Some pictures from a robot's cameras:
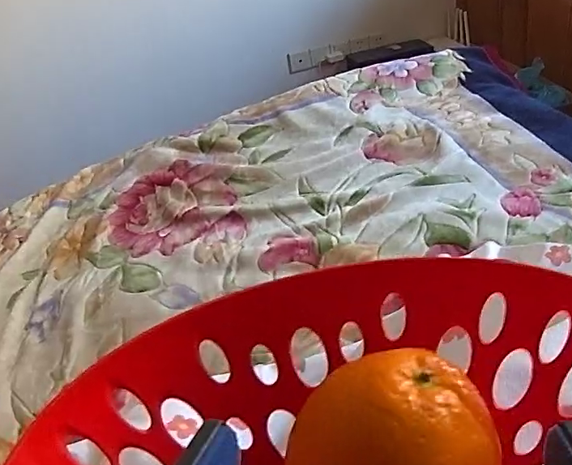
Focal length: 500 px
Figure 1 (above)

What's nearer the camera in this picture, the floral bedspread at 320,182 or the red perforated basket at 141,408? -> red perforated basket
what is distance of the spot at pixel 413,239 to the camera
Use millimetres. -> 734
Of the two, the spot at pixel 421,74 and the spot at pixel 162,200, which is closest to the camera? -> spot at pixel 162,200
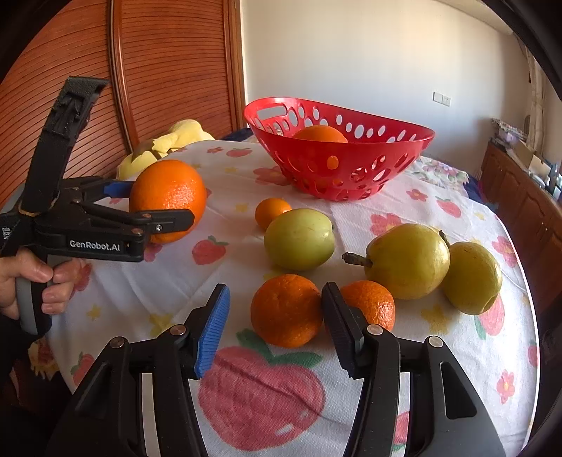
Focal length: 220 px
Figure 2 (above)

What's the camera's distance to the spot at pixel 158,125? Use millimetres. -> 753
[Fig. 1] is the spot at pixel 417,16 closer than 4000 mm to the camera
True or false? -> True
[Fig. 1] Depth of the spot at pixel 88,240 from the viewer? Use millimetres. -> 933
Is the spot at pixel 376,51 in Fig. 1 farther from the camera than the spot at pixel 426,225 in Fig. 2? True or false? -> True
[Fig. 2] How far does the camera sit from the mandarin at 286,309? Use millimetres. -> 106
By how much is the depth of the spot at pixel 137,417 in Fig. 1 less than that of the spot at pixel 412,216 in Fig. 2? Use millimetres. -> 41
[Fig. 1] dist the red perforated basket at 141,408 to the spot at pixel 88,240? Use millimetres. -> 813
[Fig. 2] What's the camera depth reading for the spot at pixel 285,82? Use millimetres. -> 1758
